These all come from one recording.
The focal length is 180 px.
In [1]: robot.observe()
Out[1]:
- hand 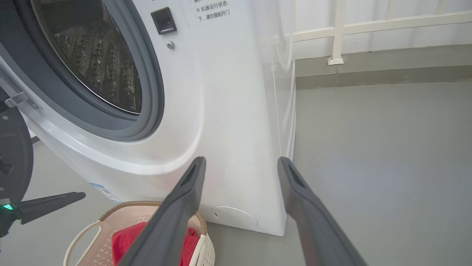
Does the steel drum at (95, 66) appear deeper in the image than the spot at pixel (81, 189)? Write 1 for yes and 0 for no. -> 0
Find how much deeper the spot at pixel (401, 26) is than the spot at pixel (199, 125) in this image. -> Roughly 0.491 m.
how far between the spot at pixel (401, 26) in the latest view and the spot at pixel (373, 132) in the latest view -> It's about 0.532 m.
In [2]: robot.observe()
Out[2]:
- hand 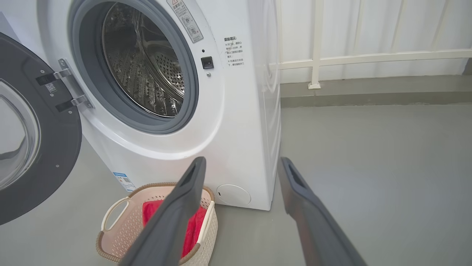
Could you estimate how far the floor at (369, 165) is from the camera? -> 0.634 m.
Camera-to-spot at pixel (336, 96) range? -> 0.994 m.
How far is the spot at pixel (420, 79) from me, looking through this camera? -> It's 0.990 m away.
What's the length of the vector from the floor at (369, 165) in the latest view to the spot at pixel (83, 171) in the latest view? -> It's about 1.329 m.
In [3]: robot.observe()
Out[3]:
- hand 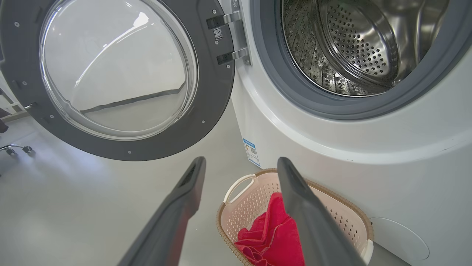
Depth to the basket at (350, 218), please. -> 0.349 m from the camera.
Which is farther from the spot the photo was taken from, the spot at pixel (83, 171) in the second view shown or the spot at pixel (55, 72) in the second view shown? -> I'd go with the spot at pixel (83, 171) in the second view shown.
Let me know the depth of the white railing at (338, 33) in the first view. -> Estimated at 0.790 m.
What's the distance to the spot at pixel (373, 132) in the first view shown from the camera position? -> That's 0.600 m.
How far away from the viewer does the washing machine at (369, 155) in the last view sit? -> It's about 0.303 m away.
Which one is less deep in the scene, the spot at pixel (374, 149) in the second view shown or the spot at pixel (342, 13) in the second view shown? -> The nearer one is the spot at pixel (374, 149) in the second view shown.
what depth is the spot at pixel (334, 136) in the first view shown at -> Close to 0.623 m.
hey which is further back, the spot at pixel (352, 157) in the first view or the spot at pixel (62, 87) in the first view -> It's the spot at pixel (352, 157) in the first view.
